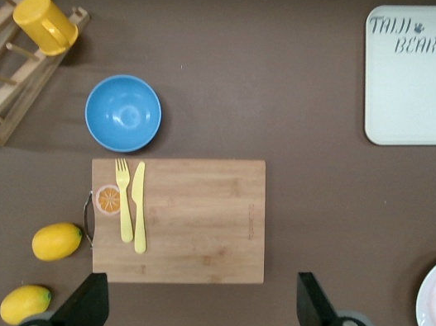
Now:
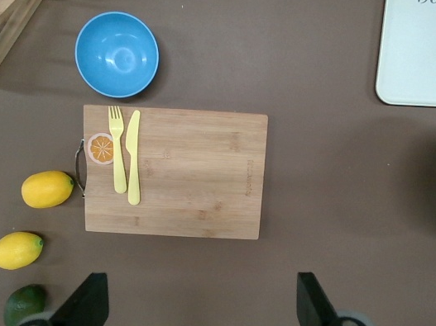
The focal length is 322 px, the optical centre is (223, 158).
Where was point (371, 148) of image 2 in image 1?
[366, 188]
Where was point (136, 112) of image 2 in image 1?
[142, 164]
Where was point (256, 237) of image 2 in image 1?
[261, 280]
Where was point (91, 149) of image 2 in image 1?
[99, 201]
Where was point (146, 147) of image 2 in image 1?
[151, 196]
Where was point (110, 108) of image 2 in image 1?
[117, 161]
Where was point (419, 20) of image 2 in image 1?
[397, 67]
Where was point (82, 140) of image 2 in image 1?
[90, 192]
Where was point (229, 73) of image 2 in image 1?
[227, 123]
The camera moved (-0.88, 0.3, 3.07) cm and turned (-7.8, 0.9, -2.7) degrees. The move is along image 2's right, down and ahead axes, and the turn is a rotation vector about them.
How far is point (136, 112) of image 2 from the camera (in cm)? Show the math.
Same point in image 1: (142, 164)
Lens distortion: small
Without the rotation = (142, 164) rotated by (7.8, -0.9, 2.7) degrees = (137, 116)
Shift in y = 116 - 112 = 4 px, too small to triangulate
Estimated depth ≈ 57.1 cm
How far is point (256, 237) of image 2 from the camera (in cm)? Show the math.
Same point in image 1: (261, 280)
Lens distortion: small
Without the rotation = (261, 280) rotated by (7.8, -0.9, 2.7) degrees = (250, 233)
Shift in x = 250 - 256 = -6 px, too small to triangulate
Estimated depth ≈ 61.3 cm
